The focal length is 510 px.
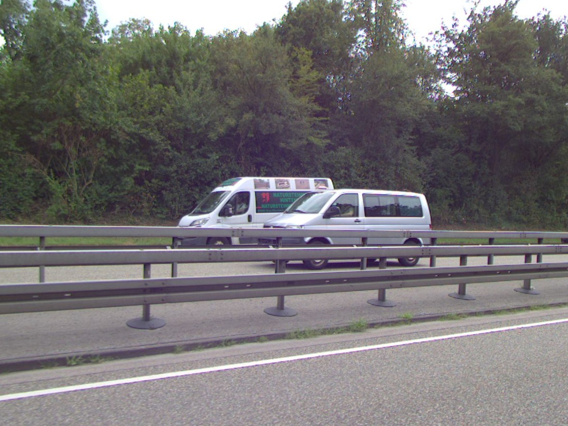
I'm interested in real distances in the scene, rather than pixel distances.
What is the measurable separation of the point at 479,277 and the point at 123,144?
58.1 feet

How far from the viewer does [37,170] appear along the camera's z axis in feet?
70.2

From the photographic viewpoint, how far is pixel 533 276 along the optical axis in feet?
39.5

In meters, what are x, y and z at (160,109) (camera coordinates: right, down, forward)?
(-6.06, -4.90, 25.14)

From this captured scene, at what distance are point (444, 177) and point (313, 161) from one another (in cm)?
1215

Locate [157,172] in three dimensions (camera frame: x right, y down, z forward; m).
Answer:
(-5.96, -1.82, 24.10)

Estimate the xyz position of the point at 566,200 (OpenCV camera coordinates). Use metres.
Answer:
(23.91, -0.98, 43.30)

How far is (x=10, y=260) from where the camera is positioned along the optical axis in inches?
226

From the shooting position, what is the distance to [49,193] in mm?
22509

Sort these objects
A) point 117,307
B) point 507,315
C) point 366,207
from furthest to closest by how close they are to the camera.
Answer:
point 366,207, point 507,315, point 117,307

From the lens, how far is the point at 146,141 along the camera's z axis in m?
25.2

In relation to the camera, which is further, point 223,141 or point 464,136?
point 464,136

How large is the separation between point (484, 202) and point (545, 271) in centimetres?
2876

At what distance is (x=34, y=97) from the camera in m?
20.5

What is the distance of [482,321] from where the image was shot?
7.56 meters

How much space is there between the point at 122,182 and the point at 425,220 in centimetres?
1410

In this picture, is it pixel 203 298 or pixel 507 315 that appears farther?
pixel 507 315

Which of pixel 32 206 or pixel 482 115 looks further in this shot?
pixel 482 115

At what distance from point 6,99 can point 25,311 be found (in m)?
17.4

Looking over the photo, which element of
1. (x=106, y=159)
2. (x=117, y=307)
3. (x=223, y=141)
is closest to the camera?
(x=117, y=307)

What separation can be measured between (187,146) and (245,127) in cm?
343

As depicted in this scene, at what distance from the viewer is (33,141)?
24785mm

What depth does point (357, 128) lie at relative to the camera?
31525mm
